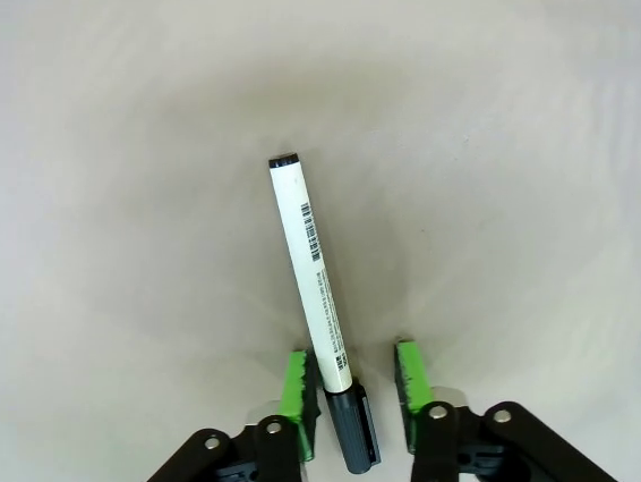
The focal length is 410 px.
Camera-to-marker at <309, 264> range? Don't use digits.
Fourteen centimetres

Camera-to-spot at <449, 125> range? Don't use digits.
Twelve centimetres

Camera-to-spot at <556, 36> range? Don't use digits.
Eleven centimetres

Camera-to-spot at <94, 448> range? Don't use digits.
Eighteen centimetres

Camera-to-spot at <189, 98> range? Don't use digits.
Thirteen centimetres

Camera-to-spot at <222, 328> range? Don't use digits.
Fifteen centimetres

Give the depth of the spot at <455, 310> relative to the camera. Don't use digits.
Fifteen centimetres

